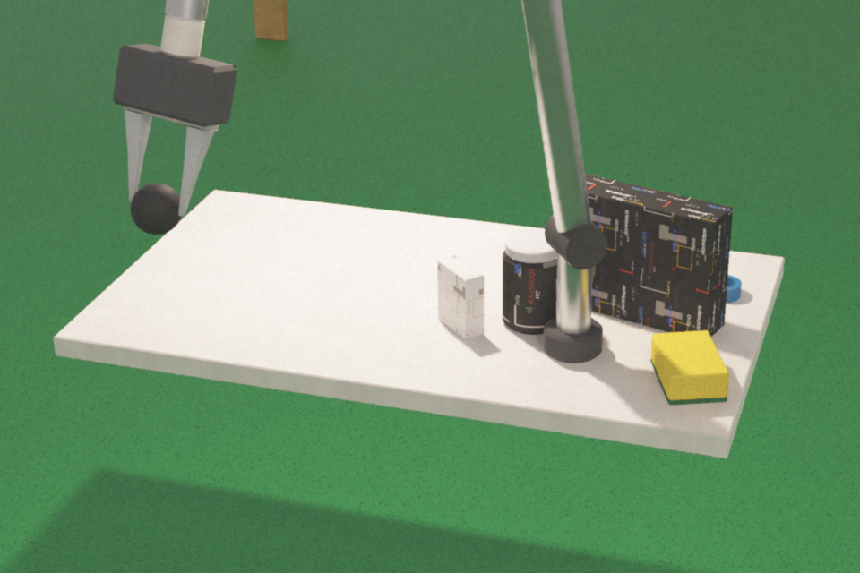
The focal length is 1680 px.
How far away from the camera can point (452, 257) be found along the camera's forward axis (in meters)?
2.175

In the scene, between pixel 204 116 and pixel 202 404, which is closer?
pixel 204 116

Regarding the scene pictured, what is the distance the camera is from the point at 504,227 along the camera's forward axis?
2.460 meters

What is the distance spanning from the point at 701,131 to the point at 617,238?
2480mm

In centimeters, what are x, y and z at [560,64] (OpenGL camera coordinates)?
(14.9, 25.5, -192.0)

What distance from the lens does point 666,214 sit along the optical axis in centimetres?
209.6

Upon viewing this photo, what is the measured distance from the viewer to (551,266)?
2.119 metres

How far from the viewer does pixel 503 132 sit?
456.5 centimetres

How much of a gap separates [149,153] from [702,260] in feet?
8.651

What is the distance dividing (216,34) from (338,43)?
0.410m

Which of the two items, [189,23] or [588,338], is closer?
[189,23]

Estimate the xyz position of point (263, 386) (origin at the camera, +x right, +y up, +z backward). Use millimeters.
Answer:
(-209, -126, -2109)

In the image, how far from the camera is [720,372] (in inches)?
78.33

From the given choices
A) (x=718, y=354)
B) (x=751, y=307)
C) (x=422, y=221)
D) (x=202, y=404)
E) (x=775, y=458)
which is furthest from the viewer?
(x=202, y=404)

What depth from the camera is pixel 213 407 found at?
3.280 metres

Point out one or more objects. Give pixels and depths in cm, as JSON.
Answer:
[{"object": "sponge", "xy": [689, 368], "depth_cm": 199.8}]

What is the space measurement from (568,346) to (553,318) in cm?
6.1

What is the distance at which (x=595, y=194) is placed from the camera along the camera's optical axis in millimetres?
2145
